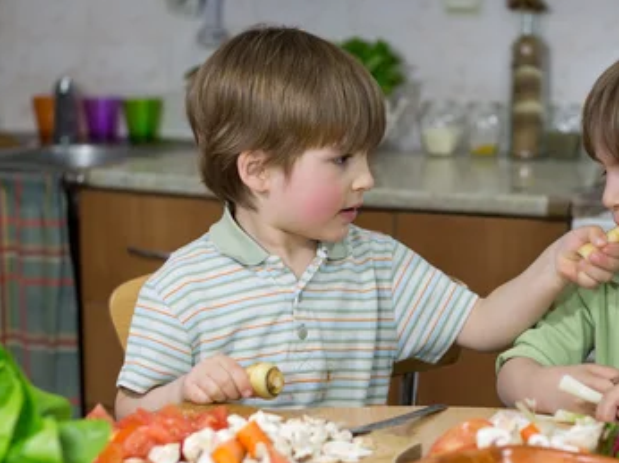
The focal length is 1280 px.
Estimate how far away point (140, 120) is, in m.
3.525
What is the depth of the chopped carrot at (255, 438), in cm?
122.4
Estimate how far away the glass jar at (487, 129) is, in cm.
323.0
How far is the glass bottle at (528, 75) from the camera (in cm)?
317.6
